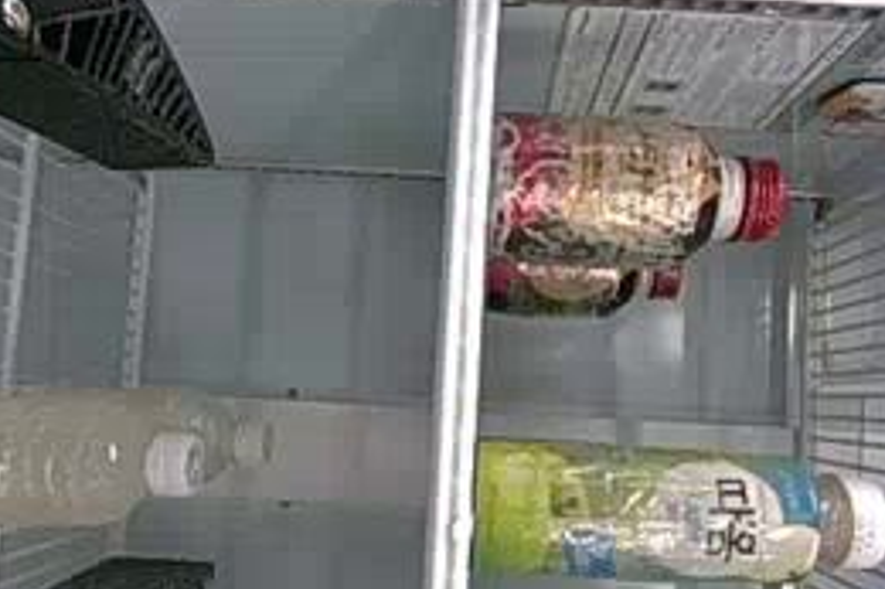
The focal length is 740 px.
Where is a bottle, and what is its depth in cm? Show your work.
Pixel: (607, 512)
Edge pixels: (680, 579), (686, 453)
Apparent size = √((686 − 680)² + (579 − 453)²) = 126 px
True size ≈ 5.2 cm
Depth = focal length × true size ÷ apparent size = 740 × 5.2 ÷ 126 = 30.5 cm
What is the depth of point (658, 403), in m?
0.635
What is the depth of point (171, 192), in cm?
63.5
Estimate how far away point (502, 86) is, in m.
0.428
